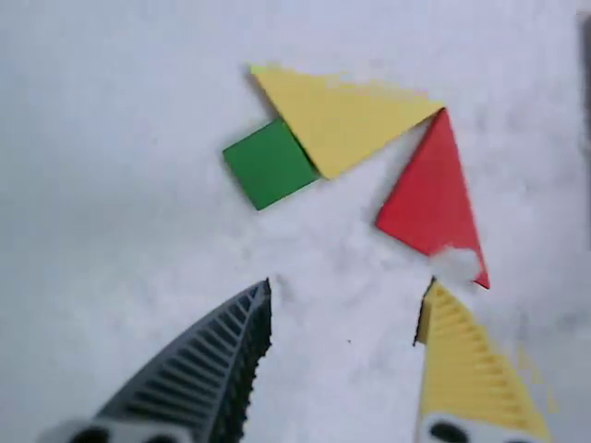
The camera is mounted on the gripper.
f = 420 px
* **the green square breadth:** 0.04 meters
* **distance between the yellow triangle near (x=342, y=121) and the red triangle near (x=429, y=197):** 0.06 meters
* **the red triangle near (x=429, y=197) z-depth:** 0.21 meters
